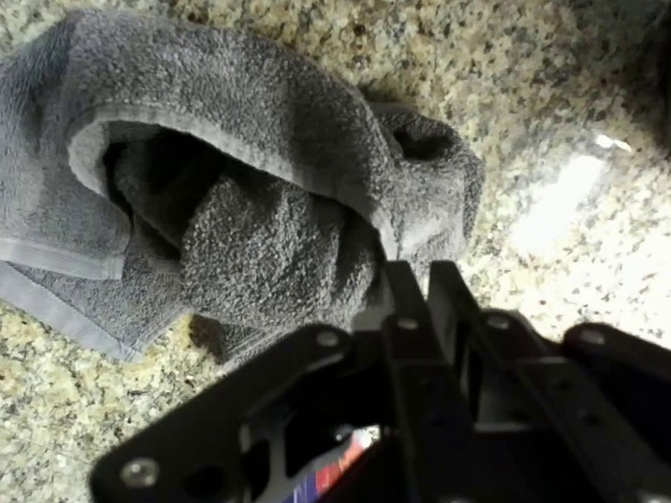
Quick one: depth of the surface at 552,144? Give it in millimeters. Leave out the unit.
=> 361
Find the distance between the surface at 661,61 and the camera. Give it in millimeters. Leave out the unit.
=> 340
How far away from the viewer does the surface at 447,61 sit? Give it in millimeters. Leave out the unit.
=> 335
